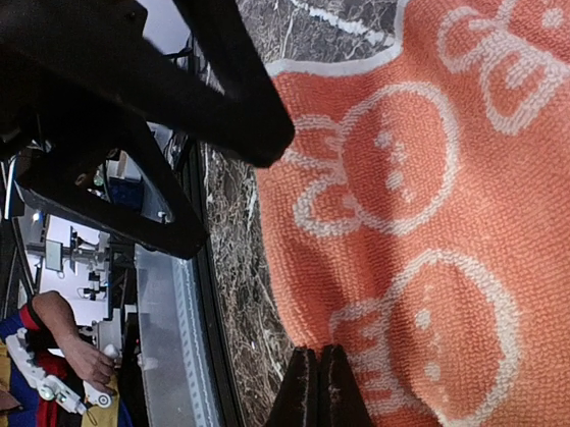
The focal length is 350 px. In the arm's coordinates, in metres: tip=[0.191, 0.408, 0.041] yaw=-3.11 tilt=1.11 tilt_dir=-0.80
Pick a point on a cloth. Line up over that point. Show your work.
Cloth: at (456, 202)
Spot straight below the gripper: (363, 352)
Gap right in the picture ≈ 0.036 m
Gap up in the picture ≈ 0.043 m
Picture right, in the arm's axes = (cos(yaw), sin(yaw)) = (cos(-3.11), sin(-3.11)) = (-1.000, -0.032)
Picture up, in the arm's axes = (-sin(yaw), cos(yaw)) = (0.032, -1.000)
Move = gap right × picture right + gap up × picture up = 0.036 × (-1.000, -0.032) + 0.043 × (0.032, -1.000) = (-0.035, -0.044) m
Target = tip + move = (0.191, 0.408) + (-0.035, -0.044) = (0.156, 0.364) m
Distance to move = √((-0.035)² + (-0.044)²) = 0.056 m
Lined up to begin with (within 0.02 m)? 0.056 ≥ 0.02, so no
